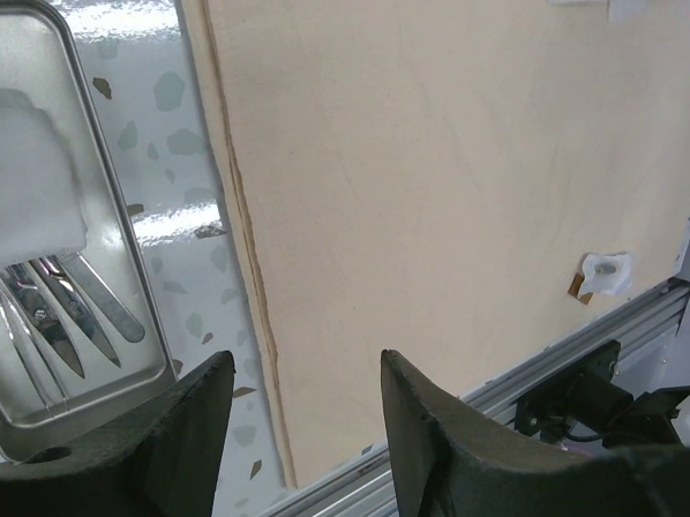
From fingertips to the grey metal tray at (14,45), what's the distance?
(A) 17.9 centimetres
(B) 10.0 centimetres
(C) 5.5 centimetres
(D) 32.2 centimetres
A
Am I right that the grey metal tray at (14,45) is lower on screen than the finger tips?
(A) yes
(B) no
B
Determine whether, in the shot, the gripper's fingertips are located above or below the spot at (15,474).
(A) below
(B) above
B
